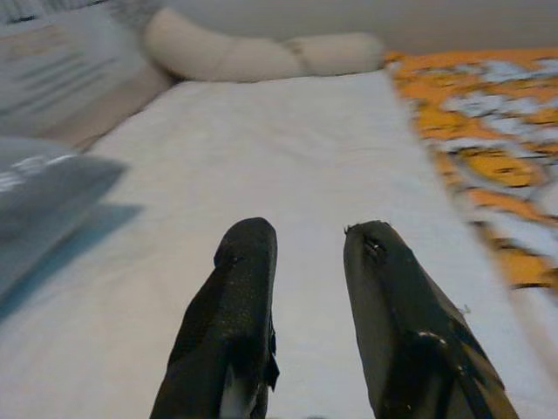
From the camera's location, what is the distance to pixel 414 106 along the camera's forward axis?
2.680 ft

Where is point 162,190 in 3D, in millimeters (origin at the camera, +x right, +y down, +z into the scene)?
(-204, -30, 591)

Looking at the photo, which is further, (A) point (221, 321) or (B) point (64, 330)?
(B) point (64, 330)

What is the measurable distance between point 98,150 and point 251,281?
79.5cm

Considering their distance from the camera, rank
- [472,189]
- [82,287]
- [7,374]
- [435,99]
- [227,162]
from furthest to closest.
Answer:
1. [435,99]
2. [227,162]
3. [472,189]
4. [82,287]
5. [7,374]

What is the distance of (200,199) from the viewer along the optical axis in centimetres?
56.5

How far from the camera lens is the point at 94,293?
0.40m

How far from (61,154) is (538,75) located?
3.629ft

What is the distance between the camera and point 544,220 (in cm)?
44.8

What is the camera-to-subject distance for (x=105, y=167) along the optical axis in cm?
47.5

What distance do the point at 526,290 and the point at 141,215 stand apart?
50.0cm

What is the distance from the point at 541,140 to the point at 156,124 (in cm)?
79.9

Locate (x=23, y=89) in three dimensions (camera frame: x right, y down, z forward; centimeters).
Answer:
(-49.7, -22.6, 66.6)

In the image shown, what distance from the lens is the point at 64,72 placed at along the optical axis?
76.7cm

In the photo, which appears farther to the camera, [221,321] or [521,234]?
[521,234]

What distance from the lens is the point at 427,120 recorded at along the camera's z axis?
29.57 inches

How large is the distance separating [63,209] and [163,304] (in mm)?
179

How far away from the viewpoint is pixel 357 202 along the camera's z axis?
20.93 inches

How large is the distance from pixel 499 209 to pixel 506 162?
142mm

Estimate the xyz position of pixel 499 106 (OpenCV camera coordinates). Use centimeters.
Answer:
(47.8, -22.9, 78.7)

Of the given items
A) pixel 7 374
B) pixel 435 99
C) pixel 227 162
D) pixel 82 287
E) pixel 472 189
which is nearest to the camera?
pixel 7 374

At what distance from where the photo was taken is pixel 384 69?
1.08 m

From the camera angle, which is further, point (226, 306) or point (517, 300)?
point (517, 300)
